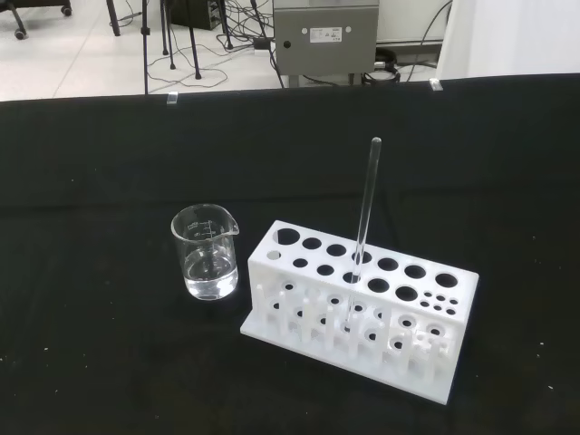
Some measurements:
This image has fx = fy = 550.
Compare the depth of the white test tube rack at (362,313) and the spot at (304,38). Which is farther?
the spot at (304,38)
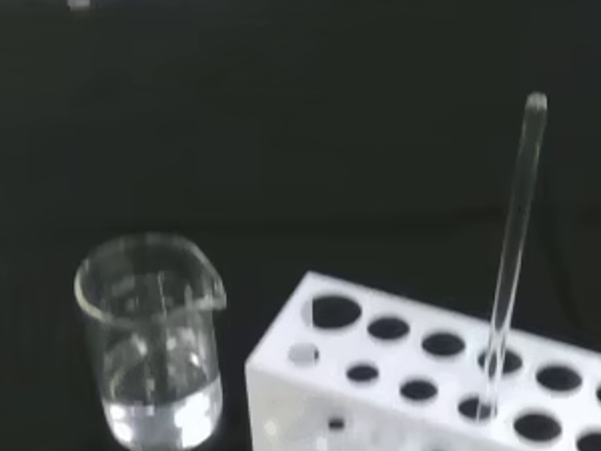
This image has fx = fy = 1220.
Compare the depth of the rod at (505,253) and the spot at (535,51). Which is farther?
the spot at (535,51)
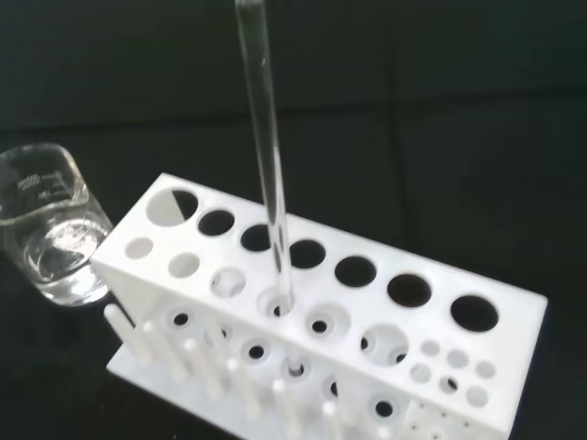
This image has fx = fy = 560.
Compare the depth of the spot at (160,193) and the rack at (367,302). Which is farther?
the spot at (160,193)
